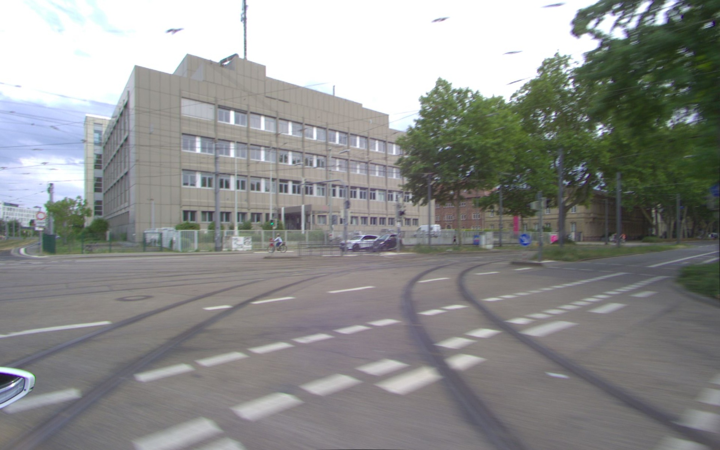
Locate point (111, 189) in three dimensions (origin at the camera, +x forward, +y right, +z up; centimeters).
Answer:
(6995, -4723, 776)

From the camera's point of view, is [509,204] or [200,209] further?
[200,209]

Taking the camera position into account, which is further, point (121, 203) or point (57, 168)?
point (121, 203)

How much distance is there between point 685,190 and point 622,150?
151ft

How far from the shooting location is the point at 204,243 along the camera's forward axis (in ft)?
127

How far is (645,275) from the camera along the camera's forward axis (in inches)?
586

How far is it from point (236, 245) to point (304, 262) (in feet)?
55.9

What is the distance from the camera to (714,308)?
8181mm

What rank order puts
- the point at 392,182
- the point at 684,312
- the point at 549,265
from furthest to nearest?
the point at 392,182 → the point at 549,265 → the point at 684,312

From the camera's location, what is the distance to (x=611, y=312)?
7510mm

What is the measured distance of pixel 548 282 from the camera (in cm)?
1204

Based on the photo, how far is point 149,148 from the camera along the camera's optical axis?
4655cm

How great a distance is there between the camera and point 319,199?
62684 mm

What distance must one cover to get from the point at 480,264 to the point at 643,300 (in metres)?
10.4

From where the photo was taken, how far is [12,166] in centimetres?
2304

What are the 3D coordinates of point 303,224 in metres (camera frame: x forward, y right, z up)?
(51.49, -7.98, 1.02)

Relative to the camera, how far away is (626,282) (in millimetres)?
12566

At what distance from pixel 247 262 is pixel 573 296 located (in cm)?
1671

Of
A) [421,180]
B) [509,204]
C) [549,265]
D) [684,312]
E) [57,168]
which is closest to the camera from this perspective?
[684,312]

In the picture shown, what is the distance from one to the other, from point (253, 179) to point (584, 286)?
1995 inches

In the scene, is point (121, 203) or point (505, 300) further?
point (121, 203)

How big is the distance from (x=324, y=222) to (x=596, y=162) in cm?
4034

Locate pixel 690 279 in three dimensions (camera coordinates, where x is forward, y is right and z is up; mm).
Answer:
(10936, 9805, -1368)
